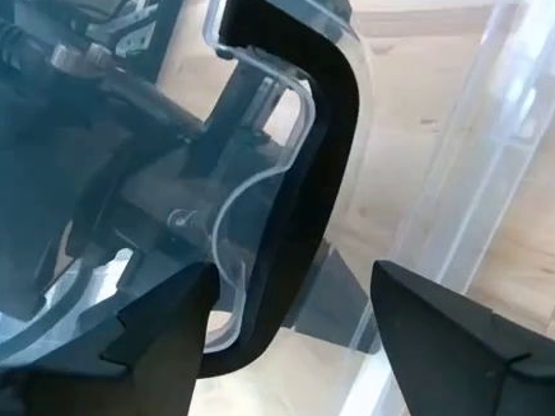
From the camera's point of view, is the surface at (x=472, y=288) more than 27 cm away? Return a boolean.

false

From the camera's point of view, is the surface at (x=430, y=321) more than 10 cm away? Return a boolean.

false

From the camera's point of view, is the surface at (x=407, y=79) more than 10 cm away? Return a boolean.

true

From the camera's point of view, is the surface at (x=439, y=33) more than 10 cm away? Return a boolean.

true

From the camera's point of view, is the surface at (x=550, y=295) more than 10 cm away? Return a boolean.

true

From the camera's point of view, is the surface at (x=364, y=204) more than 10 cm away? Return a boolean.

true

